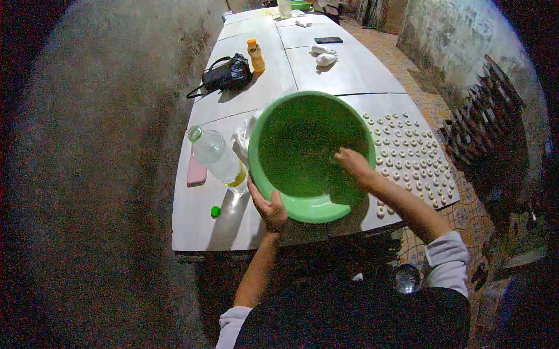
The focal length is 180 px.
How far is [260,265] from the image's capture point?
0.345 metres

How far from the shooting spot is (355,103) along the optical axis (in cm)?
58.5

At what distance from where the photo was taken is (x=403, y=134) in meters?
0.496

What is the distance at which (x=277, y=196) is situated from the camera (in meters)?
0.349

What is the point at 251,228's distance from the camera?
47.2 cm

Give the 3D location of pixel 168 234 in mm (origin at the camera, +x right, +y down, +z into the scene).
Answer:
(-383, 183, 489)

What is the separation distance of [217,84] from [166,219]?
2.110ft

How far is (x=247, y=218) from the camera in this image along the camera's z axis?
0.482 meters

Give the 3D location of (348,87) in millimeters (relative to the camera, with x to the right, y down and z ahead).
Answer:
(270, -384, 630)

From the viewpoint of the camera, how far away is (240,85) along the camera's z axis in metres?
0.705

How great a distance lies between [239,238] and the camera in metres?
0.467

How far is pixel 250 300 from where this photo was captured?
33.8cm

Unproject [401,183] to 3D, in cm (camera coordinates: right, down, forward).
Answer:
(34.6, 1.0, 44.0)
